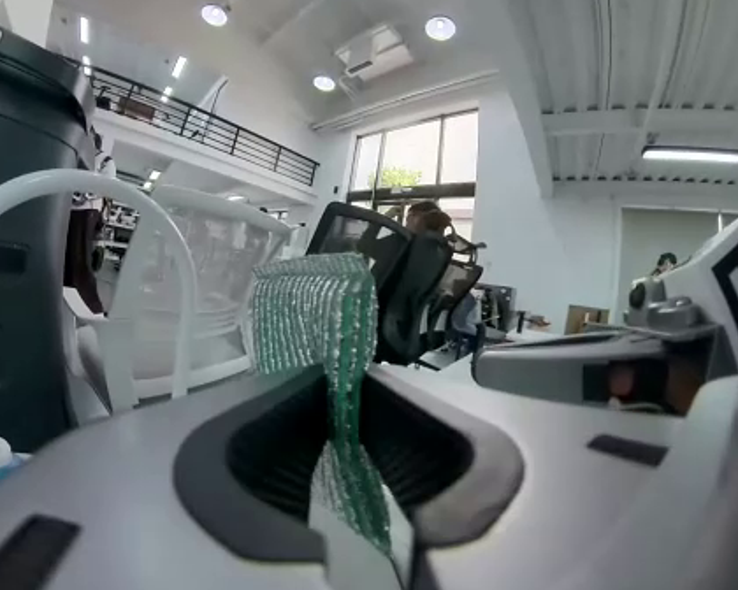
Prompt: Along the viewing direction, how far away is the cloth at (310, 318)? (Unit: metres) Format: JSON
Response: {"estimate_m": 0.10}

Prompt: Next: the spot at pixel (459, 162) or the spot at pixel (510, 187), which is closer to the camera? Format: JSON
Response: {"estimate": "spot at pixel (510, 187)"}

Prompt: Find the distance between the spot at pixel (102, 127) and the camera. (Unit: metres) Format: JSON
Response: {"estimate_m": 2.72}

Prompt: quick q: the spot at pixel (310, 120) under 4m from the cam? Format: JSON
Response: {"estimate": false}

